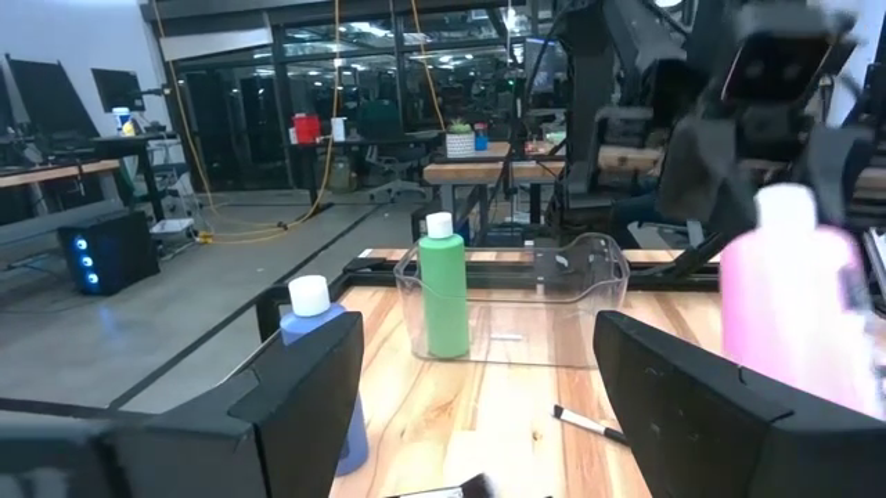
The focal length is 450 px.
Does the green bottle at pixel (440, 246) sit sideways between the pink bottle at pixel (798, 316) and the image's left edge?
yes
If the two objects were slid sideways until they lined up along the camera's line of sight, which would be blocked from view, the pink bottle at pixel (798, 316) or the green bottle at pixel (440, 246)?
the green bottle
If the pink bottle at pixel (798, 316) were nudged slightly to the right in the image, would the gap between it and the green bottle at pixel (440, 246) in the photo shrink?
no
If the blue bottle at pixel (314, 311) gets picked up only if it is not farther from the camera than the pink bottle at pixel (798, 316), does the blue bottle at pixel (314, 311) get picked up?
no
